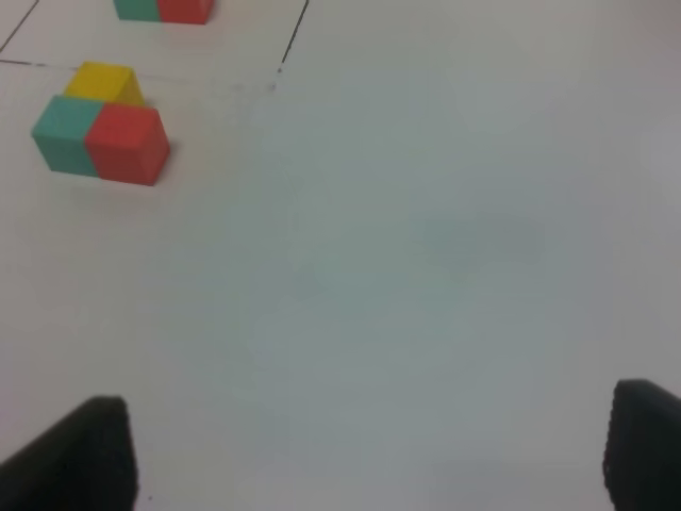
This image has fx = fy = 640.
From this photo, how wide is the red cube at [126, 141]? Reply in plain English.
It's about 5.9 centimeters across.
